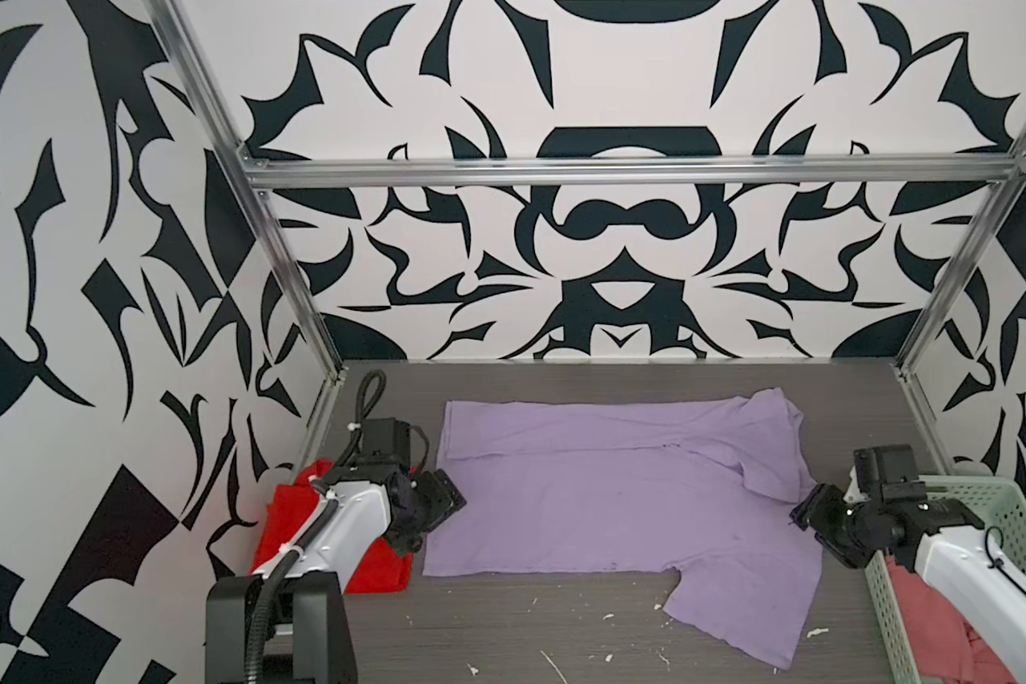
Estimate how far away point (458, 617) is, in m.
0.90
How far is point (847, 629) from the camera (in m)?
0.88
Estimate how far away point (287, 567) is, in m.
0.48
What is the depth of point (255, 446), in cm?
101.9
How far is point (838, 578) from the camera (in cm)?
92.8
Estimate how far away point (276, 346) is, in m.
1.08
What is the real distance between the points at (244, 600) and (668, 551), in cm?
61.7
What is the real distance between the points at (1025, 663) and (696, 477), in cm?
61.5
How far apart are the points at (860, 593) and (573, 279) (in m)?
0.72
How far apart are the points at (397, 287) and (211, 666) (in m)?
0.83
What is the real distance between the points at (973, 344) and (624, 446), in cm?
64.0
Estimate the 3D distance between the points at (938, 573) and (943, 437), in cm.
70.6
